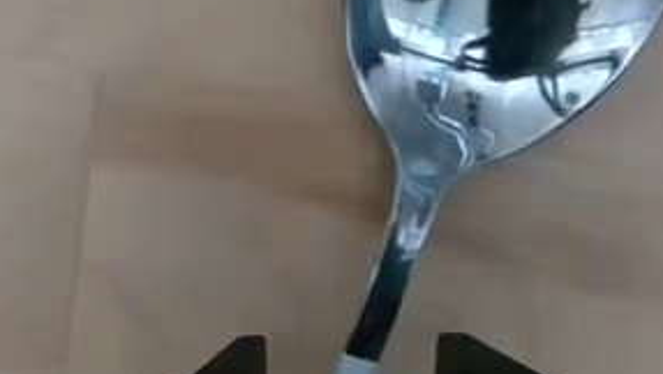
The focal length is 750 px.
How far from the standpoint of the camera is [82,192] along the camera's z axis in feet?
0.36

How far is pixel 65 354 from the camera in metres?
0.11

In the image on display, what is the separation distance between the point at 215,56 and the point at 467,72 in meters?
0.04

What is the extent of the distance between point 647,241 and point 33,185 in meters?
0.10

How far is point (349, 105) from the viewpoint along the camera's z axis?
11.4 centimetres

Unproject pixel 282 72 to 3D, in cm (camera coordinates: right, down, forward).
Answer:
(-0.7, -1.7, 11.3)

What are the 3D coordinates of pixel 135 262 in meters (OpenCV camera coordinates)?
(-0.030, 0.012, 0.113)

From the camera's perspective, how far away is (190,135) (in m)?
0.11

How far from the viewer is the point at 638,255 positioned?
12.0 centimetres

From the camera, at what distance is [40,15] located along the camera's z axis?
10.9cm

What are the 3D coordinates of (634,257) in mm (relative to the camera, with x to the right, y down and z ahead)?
(47, 11, 120)

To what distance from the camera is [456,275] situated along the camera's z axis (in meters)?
0.12

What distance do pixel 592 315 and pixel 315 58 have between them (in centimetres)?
5.9

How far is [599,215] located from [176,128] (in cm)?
6.6

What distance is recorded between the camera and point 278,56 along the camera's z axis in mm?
112

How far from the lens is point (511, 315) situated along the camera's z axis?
119mm

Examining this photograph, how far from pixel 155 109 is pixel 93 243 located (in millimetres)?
23
